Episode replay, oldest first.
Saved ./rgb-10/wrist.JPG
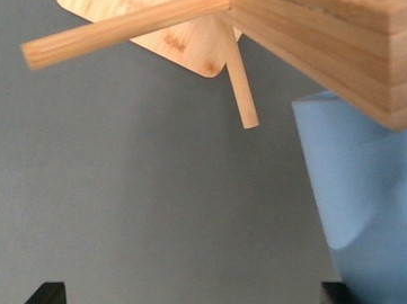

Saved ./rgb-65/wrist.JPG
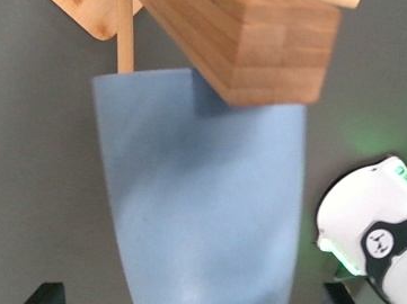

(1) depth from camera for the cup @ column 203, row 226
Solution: about 15.6 cm
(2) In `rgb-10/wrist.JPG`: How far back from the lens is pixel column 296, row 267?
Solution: about 56.6 cm
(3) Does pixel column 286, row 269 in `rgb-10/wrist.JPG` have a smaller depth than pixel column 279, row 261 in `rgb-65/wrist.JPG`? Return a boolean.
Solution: false
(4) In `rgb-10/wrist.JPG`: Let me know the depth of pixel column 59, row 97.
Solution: about 40.9 cm
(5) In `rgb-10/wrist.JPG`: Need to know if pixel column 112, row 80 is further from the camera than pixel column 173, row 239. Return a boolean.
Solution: false
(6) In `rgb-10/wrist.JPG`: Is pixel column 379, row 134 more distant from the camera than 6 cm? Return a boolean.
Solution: true
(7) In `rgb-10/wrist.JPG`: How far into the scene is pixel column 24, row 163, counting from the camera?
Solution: about 43.1 cm
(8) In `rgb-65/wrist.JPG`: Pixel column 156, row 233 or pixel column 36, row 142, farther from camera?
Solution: pixel column 36, row 142
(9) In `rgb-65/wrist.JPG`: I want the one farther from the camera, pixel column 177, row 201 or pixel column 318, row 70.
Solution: pixel column 177, row 201
